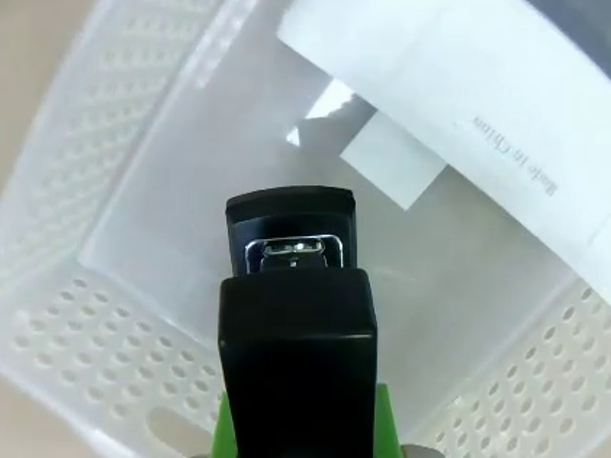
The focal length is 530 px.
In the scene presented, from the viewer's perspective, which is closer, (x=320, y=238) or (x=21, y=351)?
(x=320, y=238)

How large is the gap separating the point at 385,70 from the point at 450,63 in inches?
0.65

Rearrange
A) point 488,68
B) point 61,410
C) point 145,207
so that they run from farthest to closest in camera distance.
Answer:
1. point 145,207
2. point 61,410
3. point 488,68

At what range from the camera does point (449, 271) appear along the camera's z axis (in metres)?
0.22

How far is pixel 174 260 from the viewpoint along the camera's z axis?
8.99 inches

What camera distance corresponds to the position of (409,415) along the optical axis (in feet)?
0.79

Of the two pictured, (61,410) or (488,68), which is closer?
(488,68)

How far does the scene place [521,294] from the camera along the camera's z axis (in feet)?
0.71

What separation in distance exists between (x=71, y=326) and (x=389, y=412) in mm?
139

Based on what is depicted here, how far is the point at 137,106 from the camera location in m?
0.19

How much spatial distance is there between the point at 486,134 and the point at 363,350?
7.2cm

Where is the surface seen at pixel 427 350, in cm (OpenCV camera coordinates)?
(5.6, 5.4, 23.0)

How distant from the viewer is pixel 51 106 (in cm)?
13.6

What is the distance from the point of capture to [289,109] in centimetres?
20.4

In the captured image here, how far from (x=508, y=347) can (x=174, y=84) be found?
183 millimetres

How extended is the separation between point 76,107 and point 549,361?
7.84 inches

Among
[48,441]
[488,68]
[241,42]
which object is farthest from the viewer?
[48,441]

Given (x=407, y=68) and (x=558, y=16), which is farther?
(x=558, y=16)

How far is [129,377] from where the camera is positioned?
20.1 cm

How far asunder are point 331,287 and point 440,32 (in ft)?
0.23

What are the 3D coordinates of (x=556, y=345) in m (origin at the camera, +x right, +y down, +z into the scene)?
(0.105, 0.046, 0.198)

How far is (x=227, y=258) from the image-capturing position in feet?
0.74

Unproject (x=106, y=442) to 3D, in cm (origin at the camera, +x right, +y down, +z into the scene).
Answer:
(-7.3, 7.9, 17.3)
